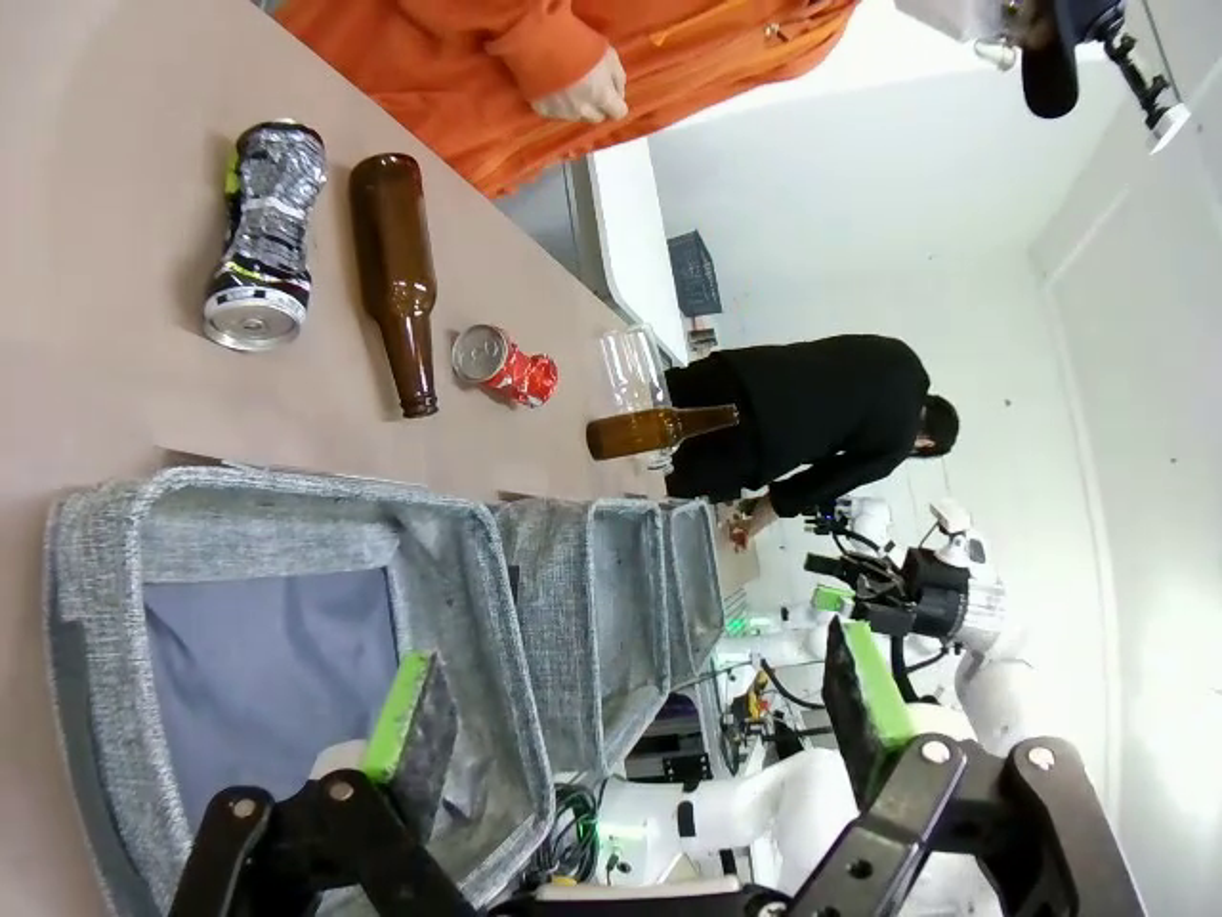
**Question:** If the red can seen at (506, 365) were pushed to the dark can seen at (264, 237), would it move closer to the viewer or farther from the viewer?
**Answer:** closer

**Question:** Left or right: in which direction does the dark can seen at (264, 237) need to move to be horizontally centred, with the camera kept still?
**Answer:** right

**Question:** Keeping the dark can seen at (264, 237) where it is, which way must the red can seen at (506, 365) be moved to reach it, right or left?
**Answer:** left

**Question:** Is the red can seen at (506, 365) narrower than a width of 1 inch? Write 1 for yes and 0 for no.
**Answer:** 0

